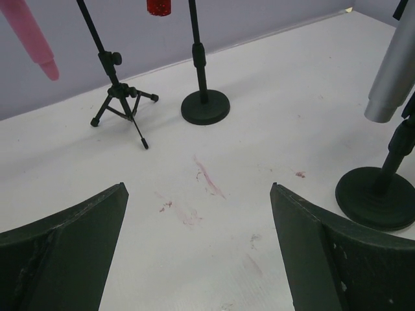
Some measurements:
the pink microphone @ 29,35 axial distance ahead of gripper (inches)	11.1
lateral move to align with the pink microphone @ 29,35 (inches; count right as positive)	-9.8
